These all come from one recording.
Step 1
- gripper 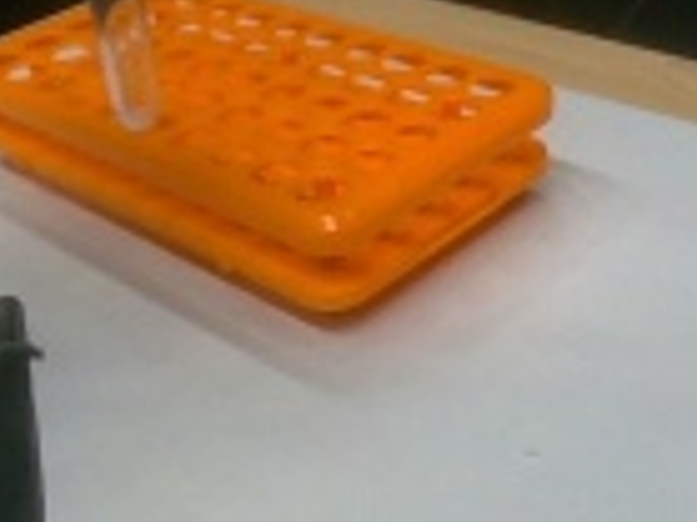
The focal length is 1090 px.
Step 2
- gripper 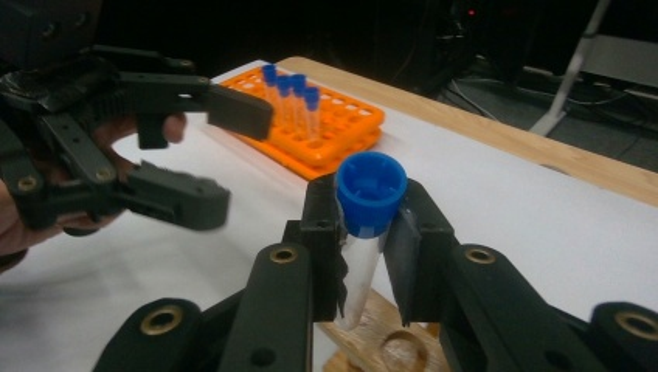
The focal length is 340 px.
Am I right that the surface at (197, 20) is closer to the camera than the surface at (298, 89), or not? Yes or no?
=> No.
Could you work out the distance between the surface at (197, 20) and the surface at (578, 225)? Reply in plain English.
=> I'd say 1249 millimetres.
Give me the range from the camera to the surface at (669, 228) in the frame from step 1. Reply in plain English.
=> Close to 398 millimetres.
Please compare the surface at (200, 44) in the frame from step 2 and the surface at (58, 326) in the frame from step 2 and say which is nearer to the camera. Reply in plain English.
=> It looks like the surface at (58, 326) in the frame from step 2 is nearer.
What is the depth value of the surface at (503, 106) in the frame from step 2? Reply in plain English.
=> About 1722 millimetres.
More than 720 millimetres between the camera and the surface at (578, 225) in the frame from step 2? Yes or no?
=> No.
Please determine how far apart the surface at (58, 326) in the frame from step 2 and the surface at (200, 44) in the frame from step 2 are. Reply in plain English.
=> Estimated: 1142 millimetres.
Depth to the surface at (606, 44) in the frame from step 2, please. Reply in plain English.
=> Around 1328 millimetres.
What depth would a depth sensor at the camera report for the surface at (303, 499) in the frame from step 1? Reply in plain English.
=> 308 millimetres from the camera.
